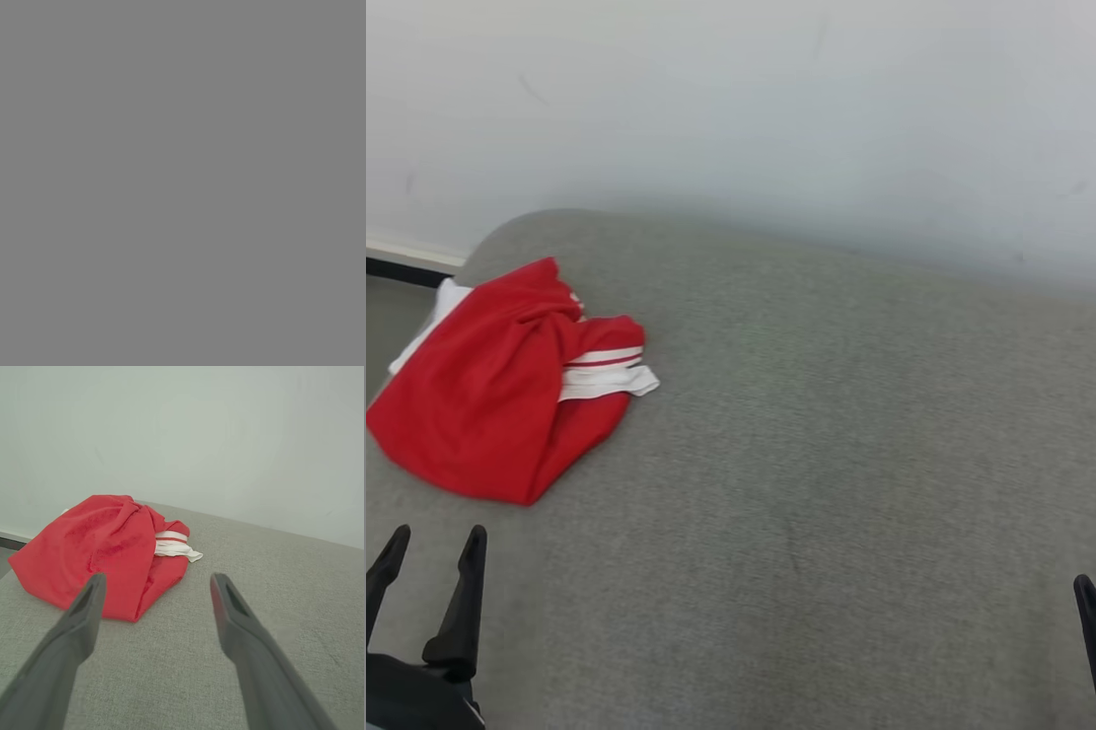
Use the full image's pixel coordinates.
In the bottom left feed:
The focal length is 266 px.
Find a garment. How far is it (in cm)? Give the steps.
Position in the image: (103, 550)
Edge pixels: (55, 606), (155, 511)
Span in the image = √((155 - 55)² + (606 - 511)²) = 138 px
True span ≈ 15.1 cm
Depth = focal length · true span / span in the image = 266 · 15.1 / 138 = 29.1 cm
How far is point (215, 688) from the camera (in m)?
0.215
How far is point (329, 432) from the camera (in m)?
0.525
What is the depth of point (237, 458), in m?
0.579
